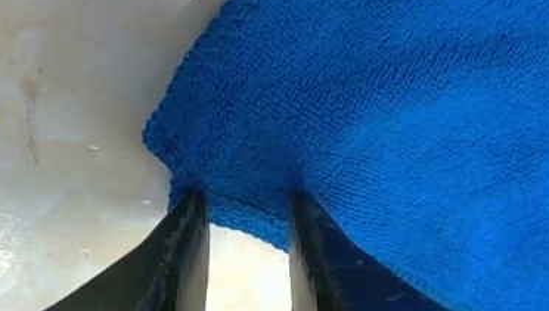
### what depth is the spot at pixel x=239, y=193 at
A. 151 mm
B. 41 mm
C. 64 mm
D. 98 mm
A. 151 mm

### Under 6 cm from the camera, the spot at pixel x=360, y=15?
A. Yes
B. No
B. No

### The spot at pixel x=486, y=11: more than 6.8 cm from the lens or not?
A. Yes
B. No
A. Yes

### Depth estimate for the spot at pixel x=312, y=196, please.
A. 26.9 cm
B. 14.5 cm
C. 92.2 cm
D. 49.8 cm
B. 14.5 cm

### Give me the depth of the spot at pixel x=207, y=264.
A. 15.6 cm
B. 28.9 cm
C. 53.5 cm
A. 15.6 cm

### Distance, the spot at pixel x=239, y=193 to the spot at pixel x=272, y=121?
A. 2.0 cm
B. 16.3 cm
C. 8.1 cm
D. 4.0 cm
A. 2.0 cm

